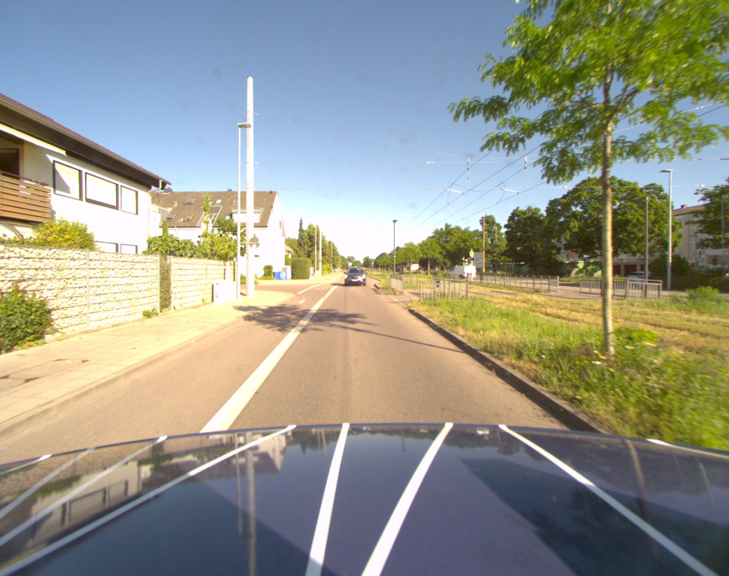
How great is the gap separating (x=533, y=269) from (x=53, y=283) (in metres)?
58.3

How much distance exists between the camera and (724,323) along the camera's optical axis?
327 inches

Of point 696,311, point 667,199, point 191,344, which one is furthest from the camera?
point 667,199

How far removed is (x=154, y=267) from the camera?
879 centimetres

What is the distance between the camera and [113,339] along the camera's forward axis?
6.52 meters

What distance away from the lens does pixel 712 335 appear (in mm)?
7013

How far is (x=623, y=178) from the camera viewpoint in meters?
34.9

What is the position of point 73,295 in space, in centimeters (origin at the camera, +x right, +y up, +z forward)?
(-622, -16, 615)

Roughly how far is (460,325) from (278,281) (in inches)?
1121

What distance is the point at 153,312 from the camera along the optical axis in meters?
8.75

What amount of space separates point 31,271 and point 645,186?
50955 millimetres

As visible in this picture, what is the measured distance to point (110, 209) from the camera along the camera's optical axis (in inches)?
514

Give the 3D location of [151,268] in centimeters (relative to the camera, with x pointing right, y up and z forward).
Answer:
(-636, 59, 867)

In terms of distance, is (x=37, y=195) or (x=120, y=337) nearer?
(x=120, y=337)

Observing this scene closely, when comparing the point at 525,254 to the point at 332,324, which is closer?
the point at 332,324

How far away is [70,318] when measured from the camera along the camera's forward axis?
611 cm

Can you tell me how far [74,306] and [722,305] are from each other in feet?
60.4

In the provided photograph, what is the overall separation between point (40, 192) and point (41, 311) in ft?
22.4

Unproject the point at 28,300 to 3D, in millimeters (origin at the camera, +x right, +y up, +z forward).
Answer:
(-6173, -232, 5231)

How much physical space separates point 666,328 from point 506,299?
20.7 ft

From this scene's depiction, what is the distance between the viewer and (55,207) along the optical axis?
10.4 metres

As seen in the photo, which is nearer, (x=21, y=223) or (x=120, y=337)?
(x=120, y=337)

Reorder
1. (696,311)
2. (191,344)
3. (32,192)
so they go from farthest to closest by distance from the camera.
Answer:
(696,311) → (32,192) → (191,344)
